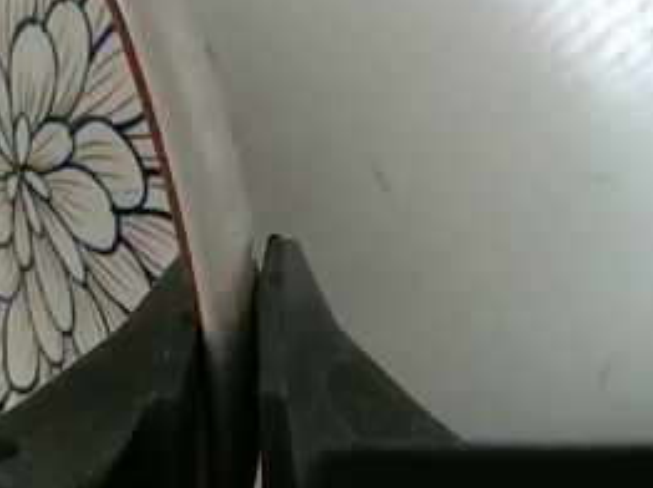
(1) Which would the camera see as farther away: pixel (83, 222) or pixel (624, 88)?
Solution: It's pixel (624, 88).
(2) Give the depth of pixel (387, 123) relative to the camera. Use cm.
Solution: 25.9 centimeters from the camera.
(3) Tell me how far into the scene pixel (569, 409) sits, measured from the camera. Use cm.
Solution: The depth is 24.7 centimeters.
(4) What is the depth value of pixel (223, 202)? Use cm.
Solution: Estimated at 11.5 centimeters.
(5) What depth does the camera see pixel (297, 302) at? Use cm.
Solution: Looks like 11.6 centimeters.
